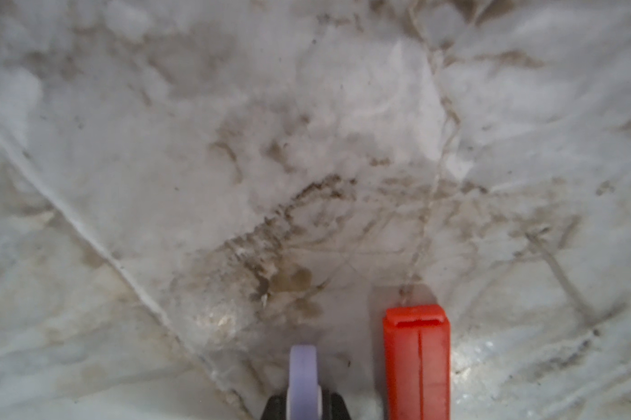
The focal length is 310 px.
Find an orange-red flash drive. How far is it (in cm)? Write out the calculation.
Location: (418, 325)
Edge pixels: (388, 401), (450, 398)
Size in the image = sqrt((450 - 388)^2 + (401 - 398)^2) = 62 px
True size: about 1.7 cm
Distance = focal length * true size / size in the image = 310 * 1.7 / 62 = 8.5 cm
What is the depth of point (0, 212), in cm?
8.7
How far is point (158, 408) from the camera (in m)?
0.10
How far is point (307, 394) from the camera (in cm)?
7.9
